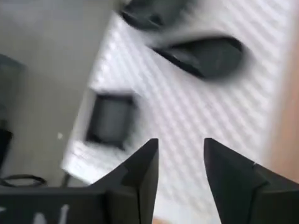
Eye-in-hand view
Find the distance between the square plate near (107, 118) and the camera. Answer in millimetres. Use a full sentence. The z-distance from the camera to the square plate near (107, 118) is 214 mm.
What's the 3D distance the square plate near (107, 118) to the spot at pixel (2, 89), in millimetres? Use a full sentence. distance from the square plate near (107, 118) to the spot at pixel (2, 89) is roughly 2485 mm
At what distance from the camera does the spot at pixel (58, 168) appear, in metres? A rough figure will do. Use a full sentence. Measured from the camera, the spot at pixel (58, 168) is 1.64 m away.
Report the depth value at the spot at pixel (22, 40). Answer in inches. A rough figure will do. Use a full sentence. In this image, the depth of the spot at pixel (22, 40) is roughly 94 in.
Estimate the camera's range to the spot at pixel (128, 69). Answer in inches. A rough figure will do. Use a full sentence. The estimated depth of the spot at pixel (128, 69) from the camera is 9 in.
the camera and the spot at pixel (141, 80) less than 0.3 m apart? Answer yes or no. yes
